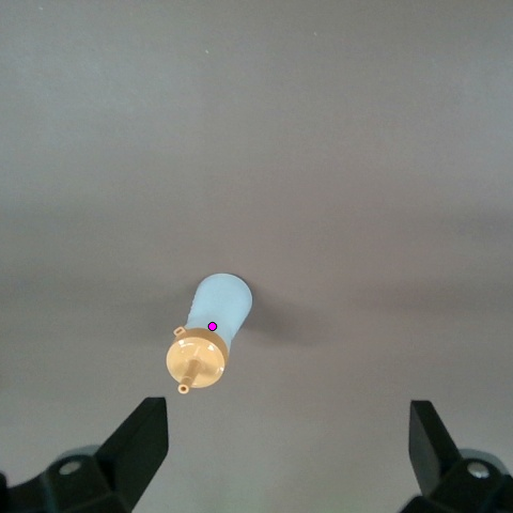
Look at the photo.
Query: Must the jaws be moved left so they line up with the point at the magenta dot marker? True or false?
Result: True.
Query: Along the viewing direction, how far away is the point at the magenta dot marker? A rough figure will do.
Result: It's roughly 40 centimetres from the lens.
